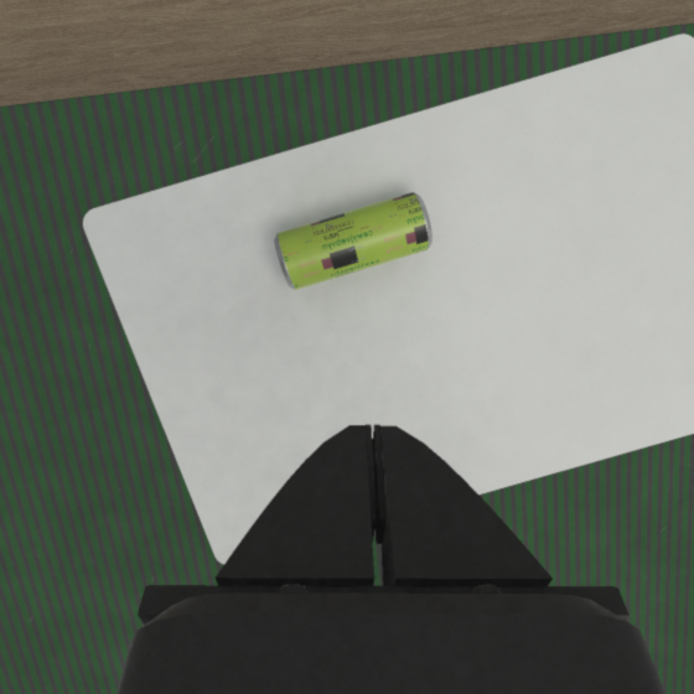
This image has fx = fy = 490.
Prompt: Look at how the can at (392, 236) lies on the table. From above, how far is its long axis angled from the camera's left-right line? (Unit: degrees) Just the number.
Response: 17

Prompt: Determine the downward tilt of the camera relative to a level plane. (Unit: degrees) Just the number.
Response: 77

